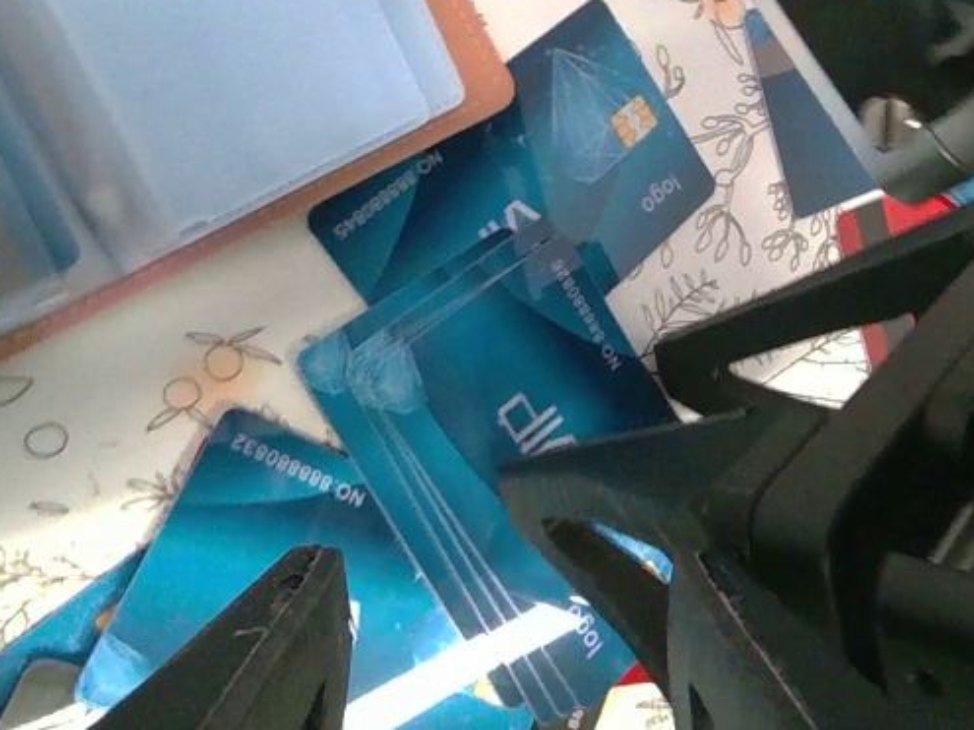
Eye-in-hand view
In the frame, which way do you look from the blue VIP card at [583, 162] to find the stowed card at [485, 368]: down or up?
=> down
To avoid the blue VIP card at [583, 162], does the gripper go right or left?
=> left
